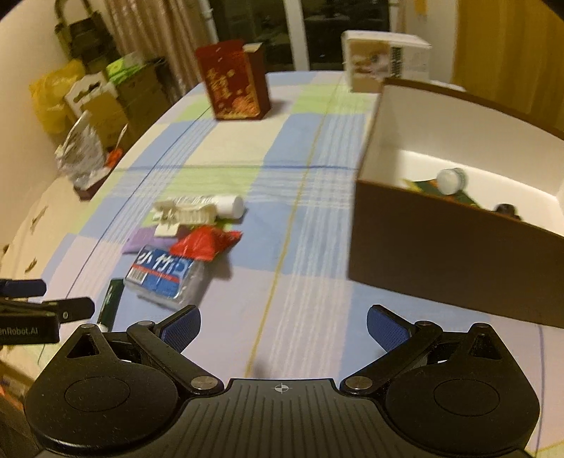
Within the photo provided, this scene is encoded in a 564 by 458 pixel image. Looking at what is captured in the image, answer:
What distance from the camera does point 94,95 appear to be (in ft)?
2.934

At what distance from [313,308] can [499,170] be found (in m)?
0.363

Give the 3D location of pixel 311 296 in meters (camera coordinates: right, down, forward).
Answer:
(0.029, 0.049, 0.248)

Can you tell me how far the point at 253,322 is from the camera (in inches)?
9.43

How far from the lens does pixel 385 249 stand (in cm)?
19.4

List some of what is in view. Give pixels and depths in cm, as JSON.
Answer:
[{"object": "brown box", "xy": [441, 264], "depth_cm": 17.8}, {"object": "counter", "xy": [310, 197], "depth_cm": 33.1}, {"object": "white-capped tube", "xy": [451, 180], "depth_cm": 27.3}]

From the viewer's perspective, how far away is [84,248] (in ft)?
1.128

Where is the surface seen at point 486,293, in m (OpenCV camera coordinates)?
(0.181, 0.043, 0.177)

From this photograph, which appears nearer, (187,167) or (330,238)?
(330,238)

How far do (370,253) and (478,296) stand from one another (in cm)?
11.4

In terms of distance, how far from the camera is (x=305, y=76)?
619 mm

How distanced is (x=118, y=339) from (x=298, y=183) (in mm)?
309

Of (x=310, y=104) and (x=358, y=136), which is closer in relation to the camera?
(x=358, y=136)

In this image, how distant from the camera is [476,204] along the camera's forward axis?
27.9 cm

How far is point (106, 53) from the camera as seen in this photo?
128.6 cm

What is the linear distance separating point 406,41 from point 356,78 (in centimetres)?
15.2

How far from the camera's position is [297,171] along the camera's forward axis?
367mm
